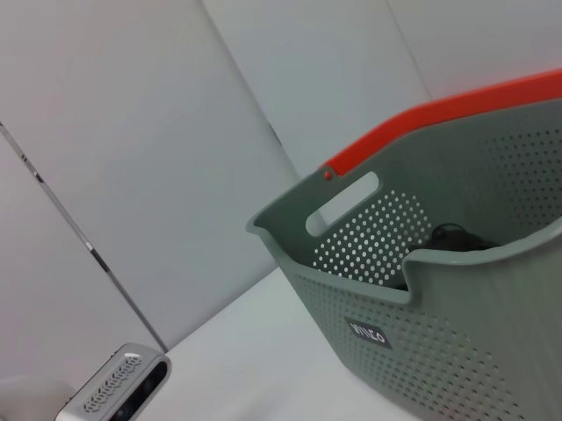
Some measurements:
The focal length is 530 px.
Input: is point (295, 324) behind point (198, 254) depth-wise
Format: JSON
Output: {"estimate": false}
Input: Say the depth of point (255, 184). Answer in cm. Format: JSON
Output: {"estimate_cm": 96.8}
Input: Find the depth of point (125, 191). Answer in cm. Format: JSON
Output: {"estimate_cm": 87.8}
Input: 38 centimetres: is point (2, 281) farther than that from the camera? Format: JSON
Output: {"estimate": true}
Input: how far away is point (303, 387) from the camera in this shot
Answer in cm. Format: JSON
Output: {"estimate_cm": 60.4}
